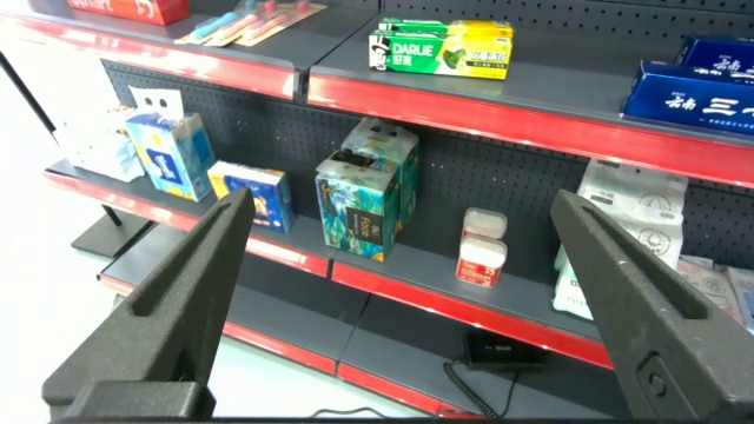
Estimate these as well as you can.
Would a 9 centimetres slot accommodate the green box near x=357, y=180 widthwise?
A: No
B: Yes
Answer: A
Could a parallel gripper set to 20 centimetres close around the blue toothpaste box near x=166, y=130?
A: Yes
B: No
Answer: A
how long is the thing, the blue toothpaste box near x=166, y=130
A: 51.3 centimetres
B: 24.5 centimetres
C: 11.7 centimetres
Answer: B
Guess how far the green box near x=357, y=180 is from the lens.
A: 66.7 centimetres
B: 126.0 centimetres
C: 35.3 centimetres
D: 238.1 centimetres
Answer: A
